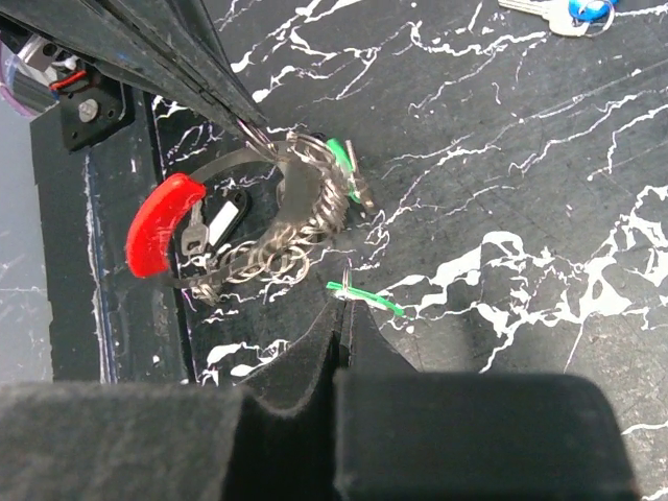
How far is pixel [291, 383] from pixel [427, 264]? [cm] A rough figure will do. Just the number.
Answer: 18
What's the depth of pixel [291, 383] in this frame? [cm] A rough figure will do. Just the number.
Answer: 8
What's the 3D distance pixel [232, 207] to pixel [618, 329]? [cm] A rough figure will do. Just the number.
Answer: 24
i need the depth for pixel [366, 218]
[cm] A rough figure will do. Just the number.
Answer: 26
So which is further, pixel [232, 207] or pixel [618, 329]?
Answer: pixel [232, 207]
From the camera, how far is pixel [380, 124]? [cm] A rough figure will do. Just the number.
Answer: 27
what is distance of pixel [455, 94] to the camera
[cm] A rough figure will do. Just the number.
Answer: 26
If I'm looking through this camera, how far away is pixel [427, 264]? [cm] A rough figure will do. Just the number.
Answer: 24
